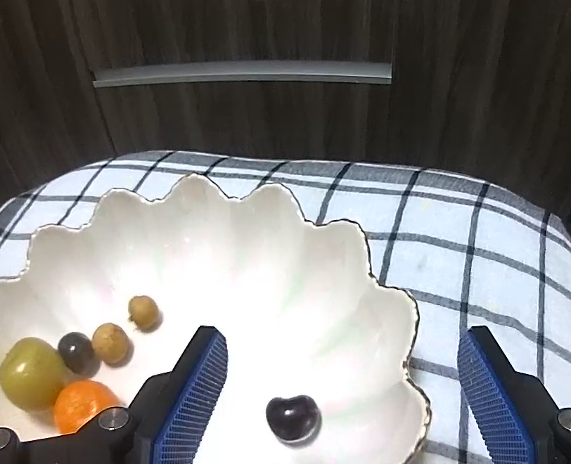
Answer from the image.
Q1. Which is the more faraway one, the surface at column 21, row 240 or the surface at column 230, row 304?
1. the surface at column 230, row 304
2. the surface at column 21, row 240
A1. 2. the surface at column 21, row 240

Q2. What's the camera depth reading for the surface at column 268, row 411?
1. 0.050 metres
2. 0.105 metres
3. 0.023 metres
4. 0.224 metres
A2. 4. 0.224 metres

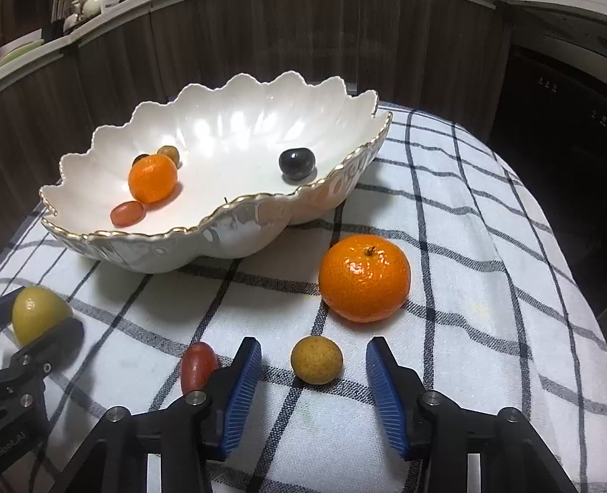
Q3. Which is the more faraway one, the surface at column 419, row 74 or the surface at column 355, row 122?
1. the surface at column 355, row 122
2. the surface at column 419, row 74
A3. 2. the surface at column 419, row 74

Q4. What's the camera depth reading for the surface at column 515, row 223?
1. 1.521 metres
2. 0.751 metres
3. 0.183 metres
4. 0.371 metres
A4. 3. 0.183 metres

